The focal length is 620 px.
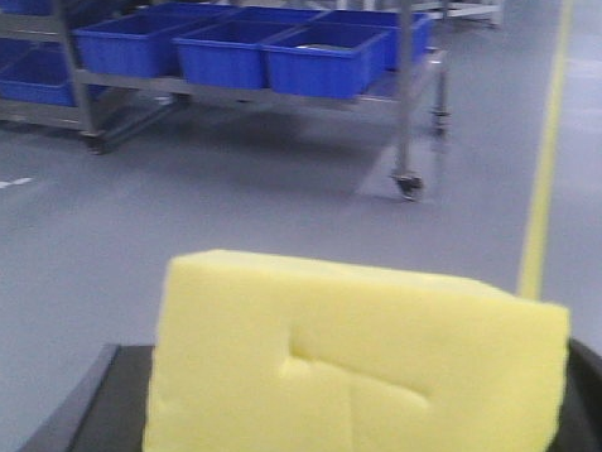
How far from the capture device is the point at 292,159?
8.750 ft

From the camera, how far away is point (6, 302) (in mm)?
1904

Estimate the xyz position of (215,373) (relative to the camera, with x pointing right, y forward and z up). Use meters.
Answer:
(-0.011, 0.084, -0.020)

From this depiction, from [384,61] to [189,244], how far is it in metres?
1.039

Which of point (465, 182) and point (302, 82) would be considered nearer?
point (302, 82)

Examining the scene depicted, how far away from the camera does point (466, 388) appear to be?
0.267 ft

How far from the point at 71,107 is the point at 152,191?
655 millimetres

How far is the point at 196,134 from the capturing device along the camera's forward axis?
9.724ft

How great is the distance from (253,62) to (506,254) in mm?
1122

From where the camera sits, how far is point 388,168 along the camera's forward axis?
8.357ft

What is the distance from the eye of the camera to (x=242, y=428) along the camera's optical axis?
8.4 centimetres

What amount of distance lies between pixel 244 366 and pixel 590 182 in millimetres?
2528

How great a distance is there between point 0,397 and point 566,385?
1.702 m

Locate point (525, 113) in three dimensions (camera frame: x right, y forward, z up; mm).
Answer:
(1095, 2971, 553)

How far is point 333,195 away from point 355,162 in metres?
0.308

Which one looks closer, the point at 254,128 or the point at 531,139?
the point at 531,139

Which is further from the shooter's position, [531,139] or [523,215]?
[531,139]

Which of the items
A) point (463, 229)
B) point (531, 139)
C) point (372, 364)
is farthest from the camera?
point (531, 139)

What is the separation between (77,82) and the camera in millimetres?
2678

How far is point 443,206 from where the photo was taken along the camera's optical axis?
2.252 meters

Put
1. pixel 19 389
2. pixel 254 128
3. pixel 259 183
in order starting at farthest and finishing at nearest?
pixel 254 128
pixel 259 183
pixel 19 389

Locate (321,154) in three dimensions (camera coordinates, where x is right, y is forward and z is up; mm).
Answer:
(87, 2700, 313)

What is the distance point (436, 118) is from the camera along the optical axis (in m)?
2.882
